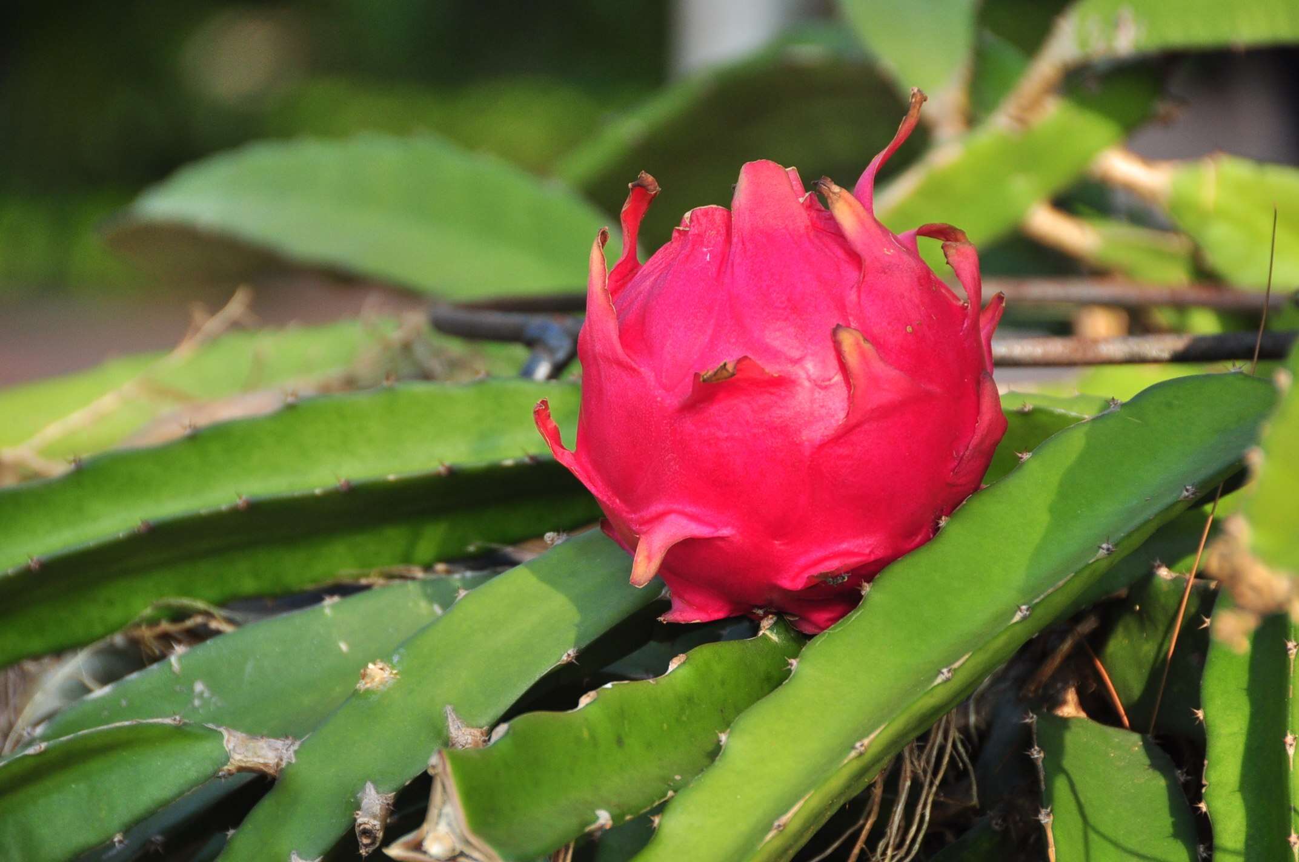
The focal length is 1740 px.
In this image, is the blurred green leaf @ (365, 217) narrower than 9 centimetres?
yes

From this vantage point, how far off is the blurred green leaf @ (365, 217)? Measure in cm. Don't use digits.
fifty-four centimetres

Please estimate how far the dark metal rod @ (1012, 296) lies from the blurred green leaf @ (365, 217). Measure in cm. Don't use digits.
twenty-one centimetres

